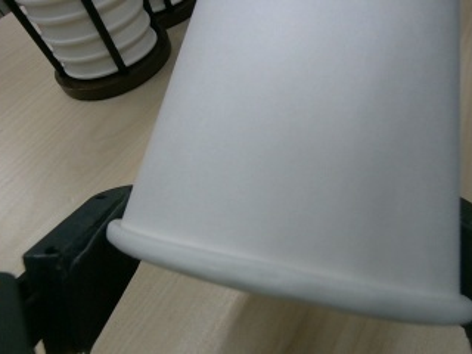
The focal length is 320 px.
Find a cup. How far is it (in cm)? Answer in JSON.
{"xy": [307, 139], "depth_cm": 6.0}
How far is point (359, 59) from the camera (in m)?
0.063
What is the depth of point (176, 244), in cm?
6.1
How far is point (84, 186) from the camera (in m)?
0.208
